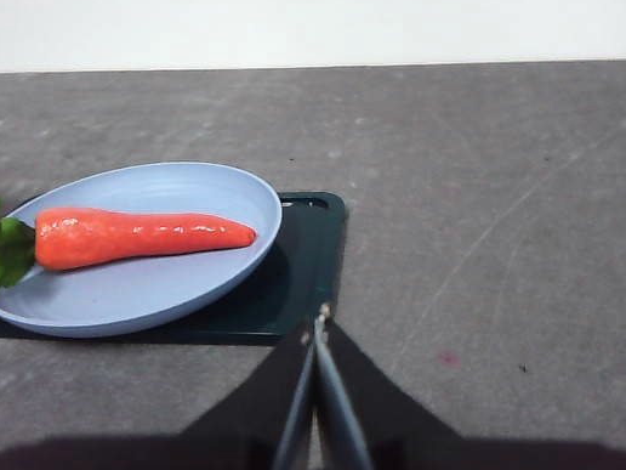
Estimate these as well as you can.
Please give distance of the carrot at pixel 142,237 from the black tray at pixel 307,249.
Approximately 0.11 m
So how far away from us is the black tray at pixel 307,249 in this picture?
Approximately 0.37 m
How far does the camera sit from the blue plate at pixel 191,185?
Approximately 0.42 m
